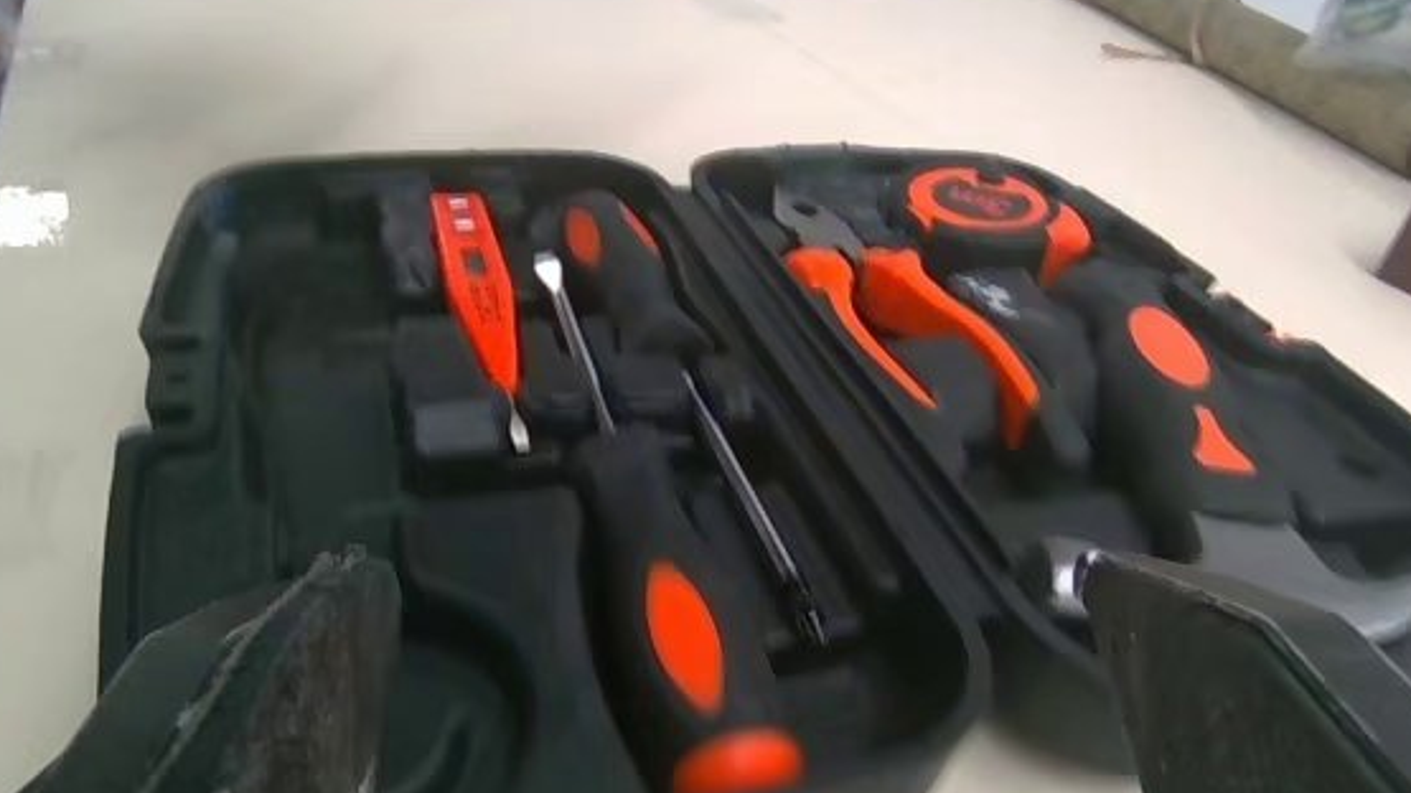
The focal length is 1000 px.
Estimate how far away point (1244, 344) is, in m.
0.275
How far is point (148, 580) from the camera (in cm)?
17.3
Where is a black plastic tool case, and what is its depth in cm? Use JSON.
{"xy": [303, 433], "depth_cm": 23.2}
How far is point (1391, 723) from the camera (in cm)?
6.2
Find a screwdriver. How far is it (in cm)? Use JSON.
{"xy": [700, 712], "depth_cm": 16.4}
